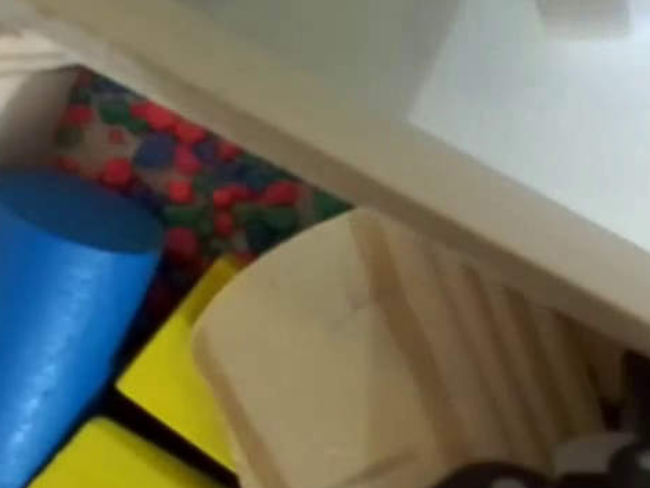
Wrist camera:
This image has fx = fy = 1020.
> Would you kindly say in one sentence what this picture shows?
It is a slightly blurry close-up of blue, yellow and plain-wood block-like objects next to a pale diagonal edge, with a multicoloured speckled area behind them.
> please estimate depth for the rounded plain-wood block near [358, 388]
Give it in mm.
Close to 182 millimetres.
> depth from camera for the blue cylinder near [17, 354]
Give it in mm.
189 millimetres, roughly.
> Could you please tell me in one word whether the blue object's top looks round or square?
Round
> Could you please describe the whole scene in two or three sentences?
A blue cylinder, yellow blocky pieces and a rounded plain-wood block sit close together beside a pale, straight-edged surface that crosses the picture diagonally. Behind them is an area covered in red, green and blue spots or small pieces. Something dark with pale patches shows at the bottom right corner.
